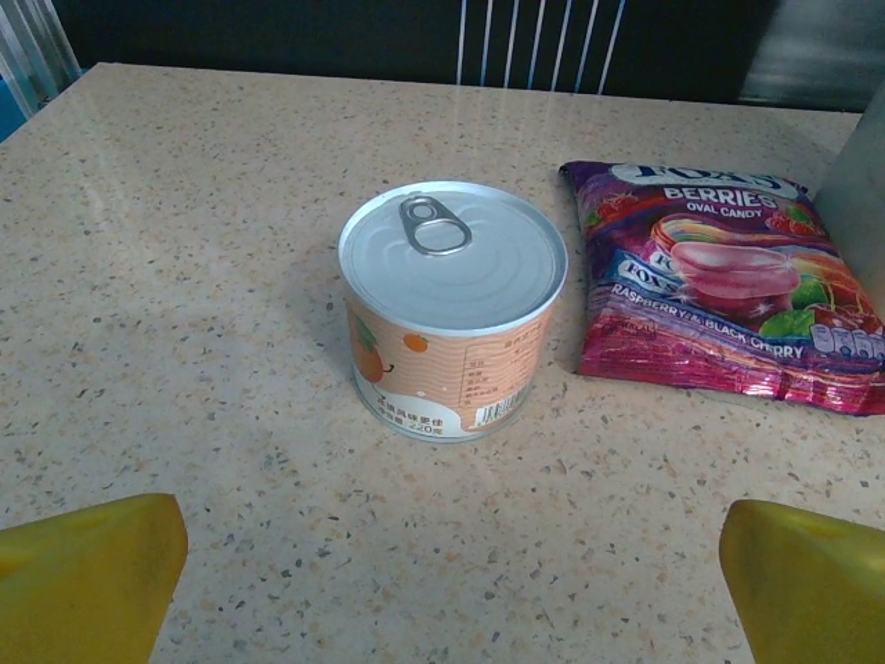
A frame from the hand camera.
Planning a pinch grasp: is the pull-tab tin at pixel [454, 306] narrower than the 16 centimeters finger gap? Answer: yes
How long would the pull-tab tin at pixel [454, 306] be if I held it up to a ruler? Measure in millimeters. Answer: 97 millimeters
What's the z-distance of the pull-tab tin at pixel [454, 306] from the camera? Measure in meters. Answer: 0.163 meters
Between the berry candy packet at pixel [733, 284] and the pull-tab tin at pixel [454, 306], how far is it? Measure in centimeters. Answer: 14.2 centimeters
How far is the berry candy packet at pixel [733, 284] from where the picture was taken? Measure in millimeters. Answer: 233 millimeters
